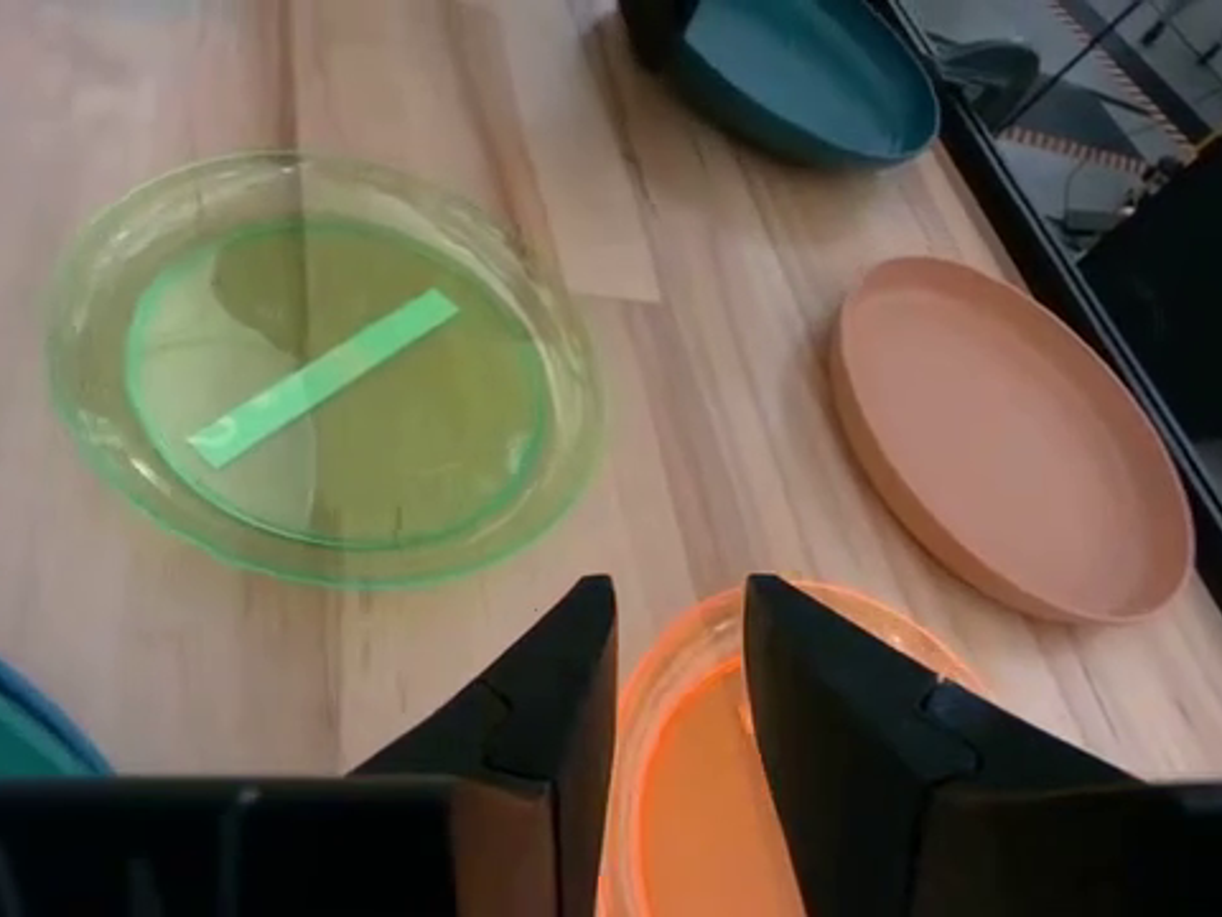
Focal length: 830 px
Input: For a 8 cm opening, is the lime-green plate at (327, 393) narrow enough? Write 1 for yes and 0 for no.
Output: 0
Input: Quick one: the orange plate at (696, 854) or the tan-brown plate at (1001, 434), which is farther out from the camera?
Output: The tan-brown plate
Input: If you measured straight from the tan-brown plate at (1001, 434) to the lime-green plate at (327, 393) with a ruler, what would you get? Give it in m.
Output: ~0.295 m
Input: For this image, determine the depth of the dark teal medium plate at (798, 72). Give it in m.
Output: ~0.475 m
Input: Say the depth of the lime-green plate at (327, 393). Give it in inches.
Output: ~9.7 in
